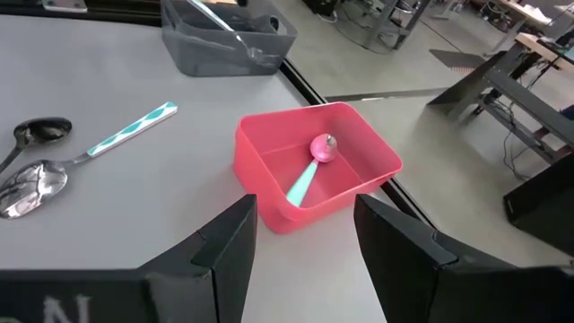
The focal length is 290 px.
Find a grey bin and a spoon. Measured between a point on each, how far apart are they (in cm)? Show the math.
Grey bin: pixel (206, 49), depth ~ 41.3 cm
Spoon: pixel (39, 180), depth ~ 26.1 cm
Difference in the image plane ~ 20.7 cm
Depth difference = 41.3 - 26.1 = 15.2 cm
Total distance = sqrt(difference in the image plane**2 + depth difference**2) = sqrt(20.7**2 + 15.2**2) = 25.7 cm
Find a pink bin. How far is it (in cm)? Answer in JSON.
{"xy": [275, 135], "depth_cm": 36.7}
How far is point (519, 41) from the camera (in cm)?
221.6
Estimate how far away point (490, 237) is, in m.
1.828
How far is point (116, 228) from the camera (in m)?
0.258
